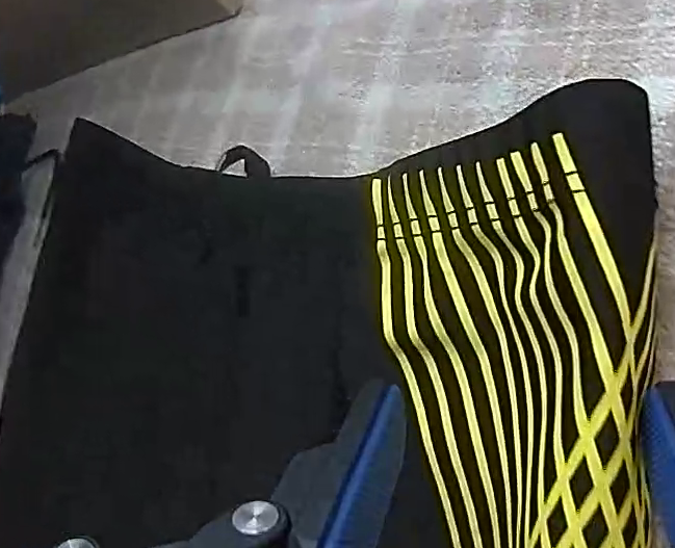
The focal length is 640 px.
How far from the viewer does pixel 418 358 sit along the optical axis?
0.159m

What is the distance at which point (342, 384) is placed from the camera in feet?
0.591

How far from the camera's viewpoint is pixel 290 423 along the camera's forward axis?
0.193 metres

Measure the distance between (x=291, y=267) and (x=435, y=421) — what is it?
7.6 cm

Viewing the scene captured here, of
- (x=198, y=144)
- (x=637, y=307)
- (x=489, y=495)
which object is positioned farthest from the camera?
(x=198, y=144)

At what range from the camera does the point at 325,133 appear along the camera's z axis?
21.8cm

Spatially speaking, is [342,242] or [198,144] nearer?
[342,242]

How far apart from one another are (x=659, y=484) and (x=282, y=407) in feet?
0.409

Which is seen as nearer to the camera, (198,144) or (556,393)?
(556,393)

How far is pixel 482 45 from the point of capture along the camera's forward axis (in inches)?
7.02

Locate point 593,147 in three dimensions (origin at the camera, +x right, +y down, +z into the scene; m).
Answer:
(0.051, -0.026, 0.119)

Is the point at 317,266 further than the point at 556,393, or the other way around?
the point at 317,266

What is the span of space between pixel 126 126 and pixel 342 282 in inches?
8.85

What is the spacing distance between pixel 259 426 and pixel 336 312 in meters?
0.049

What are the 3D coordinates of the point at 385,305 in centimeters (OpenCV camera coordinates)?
(1.3, 0.8, 17.1)

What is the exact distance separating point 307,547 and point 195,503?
0.153 metres

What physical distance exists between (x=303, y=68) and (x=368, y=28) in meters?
0.033

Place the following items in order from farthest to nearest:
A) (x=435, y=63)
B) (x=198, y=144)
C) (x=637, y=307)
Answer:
(x=198, y=144), (x=435, y=63), (x=637, y=307)

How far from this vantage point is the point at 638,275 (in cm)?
11.2

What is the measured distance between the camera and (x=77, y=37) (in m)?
0.402

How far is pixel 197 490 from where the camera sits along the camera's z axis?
0.721 feet

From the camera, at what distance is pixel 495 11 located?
0.585ft

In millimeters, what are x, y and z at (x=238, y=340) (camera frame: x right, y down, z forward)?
(-34, 23, 217)
